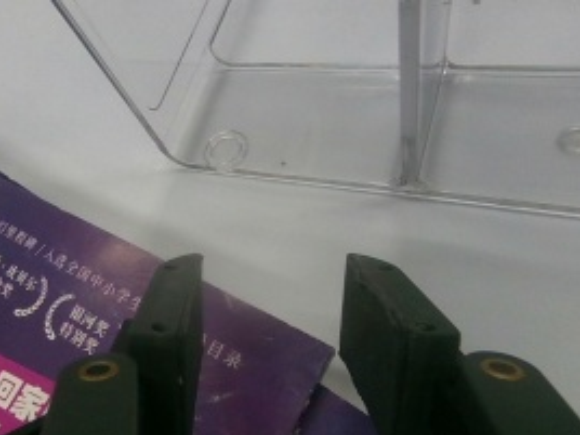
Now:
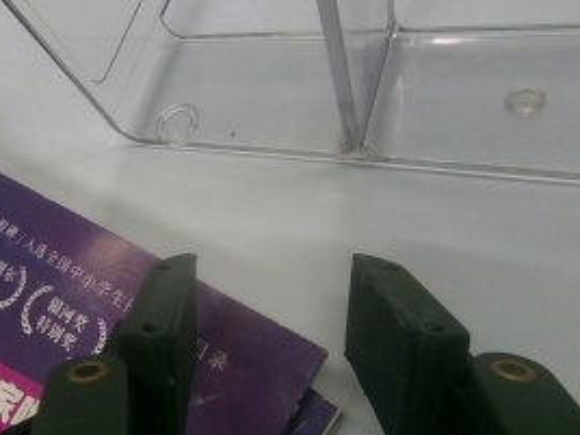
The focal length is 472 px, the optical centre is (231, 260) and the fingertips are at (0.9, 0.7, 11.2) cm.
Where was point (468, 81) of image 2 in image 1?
[520, 119]
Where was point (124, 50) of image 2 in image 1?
[178, 76]
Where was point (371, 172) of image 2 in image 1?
[425, 205]
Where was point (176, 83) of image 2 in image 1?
[223, 110]
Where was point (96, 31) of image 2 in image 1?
[152, 55]
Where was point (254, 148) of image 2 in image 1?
[305, 177]
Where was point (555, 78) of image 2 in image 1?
out of view
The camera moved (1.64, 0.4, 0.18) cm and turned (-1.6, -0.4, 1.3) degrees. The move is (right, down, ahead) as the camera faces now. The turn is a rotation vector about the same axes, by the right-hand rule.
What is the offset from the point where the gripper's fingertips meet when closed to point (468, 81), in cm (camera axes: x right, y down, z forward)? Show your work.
In image 1: (520, 119)
Lens distortion: small
Without the rotation = (520, 119) rotated by (1.6, 0.4, -1.3) degrees = (524, 97)
Disparity in x = 524 − 468 = 56 px
Pixels from centre = 524 − 231 = 293 px
Depth = (focal length × move right − pixels from centre × move ahead) / disparity = (472 × 1.64 − 293 × 0.18) / 56 = (774.08 − 52.74) / 56 = 721.34 / 56 = 12.9 cm
Right of the camera = (x − centre x) × depth / focal length = (468 − 231) × 12.9 / 472 = 6.5 cm
Down from the camera = (y − centre y) × depth / focal length = (81 − 260) × 12.9 / 472 = -4.9 cm
From the fingertips = (right, down, depth) − fingertips = (6.5, -4.9, 12.9) − (0.9, 0.7, 11.2) = (5.6, -5.6, 1.7) cm
Between the fingers? no
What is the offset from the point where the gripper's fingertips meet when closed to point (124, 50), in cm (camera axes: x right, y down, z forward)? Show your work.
In image 1: (178, 76)
Lens distortion: small
Without the rotation = (178, 76) rotated by (1.6, 0.4, -1.3) degrees = (176, 62)
Disparity in x = 176 − 124 = 52 px
Pixels from centre = 176 − 231 = -55 px
Depth = (focal length × move right − pixels from centre × move ahead) / disparity = (472 × 1.64 − (-55) × 0.18) / 52 = (774.08 − (-9.9)) / 52 = 783.98 / 52 = 15.1 cm
Right of the camera = (x − centre x) × depth / focal length = (124 − 231) × 15.1 / 472 = -3.4 cm
Down from the camera = (y − centre y) × depth / focal length = (50 − 260) × 15.1 / 472 = -6.7 cm
From the fingertips = (right, down, depth) − fingertips = (-3.4, -6.7, 15.1) − (0.9, 0.7, 11.2) = (-4.3, -7.4, 3.9) cm
Between the fingers? no
